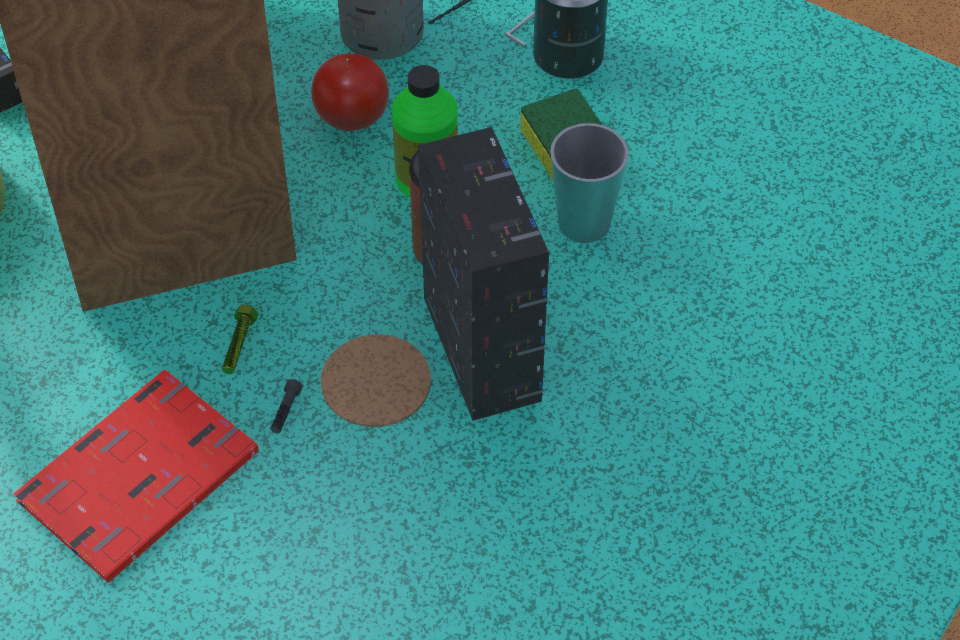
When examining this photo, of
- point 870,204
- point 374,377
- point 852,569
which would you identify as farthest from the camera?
point 870,204

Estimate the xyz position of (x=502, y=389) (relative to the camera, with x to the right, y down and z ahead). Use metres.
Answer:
(0.020, 0.062, 1.649)

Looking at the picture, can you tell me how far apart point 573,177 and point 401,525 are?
36.0 centimetres

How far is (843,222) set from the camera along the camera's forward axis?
1813 millimetres

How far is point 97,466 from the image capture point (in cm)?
163.2

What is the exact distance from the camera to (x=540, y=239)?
151.9 centimetres

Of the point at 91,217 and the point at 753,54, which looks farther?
the point at 753,54

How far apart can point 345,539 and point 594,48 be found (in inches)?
23.66

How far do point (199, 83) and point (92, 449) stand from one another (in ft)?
1.119

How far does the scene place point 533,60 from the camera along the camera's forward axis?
194.4 centimetres

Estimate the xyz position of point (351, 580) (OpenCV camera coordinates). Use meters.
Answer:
(-0.109, 0.222, 1.578)

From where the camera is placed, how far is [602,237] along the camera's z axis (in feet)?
5.907

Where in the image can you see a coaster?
(375, 380)

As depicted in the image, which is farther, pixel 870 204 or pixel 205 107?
pixel 870 204

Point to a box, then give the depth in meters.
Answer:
(483, 272), 1.504 meters

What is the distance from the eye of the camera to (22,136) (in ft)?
6.167

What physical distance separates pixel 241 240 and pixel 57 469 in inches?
10.83

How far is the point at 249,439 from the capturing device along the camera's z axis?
5.409 feet

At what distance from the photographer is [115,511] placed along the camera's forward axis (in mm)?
1605
